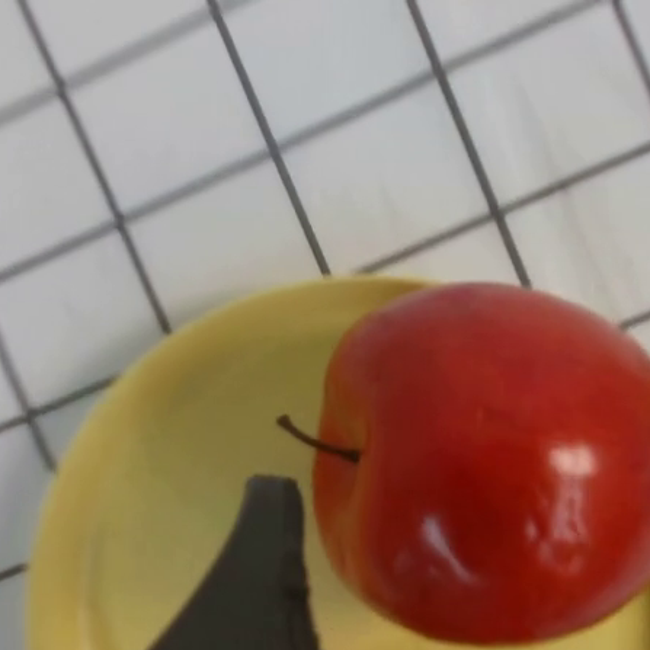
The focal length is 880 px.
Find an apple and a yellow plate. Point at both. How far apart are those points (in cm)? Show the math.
Apple: at (503, 473), depth ≈ 14.9 cm
Yellow plate: at (144, 498), depth ≈ 25.4 cm
Difference across the image ≈ 7.5 cm
Depth difference = 25.4 - 14.9 = 10.5 cm
Total distance = sqrt(difference across the image^2 + depth difference^2) = sqrt(7.5^2 + 10.5^2) = 12.9 cm
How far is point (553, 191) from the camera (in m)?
0.234
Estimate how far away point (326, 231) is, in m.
0.244
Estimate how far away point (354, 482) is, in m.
0.174
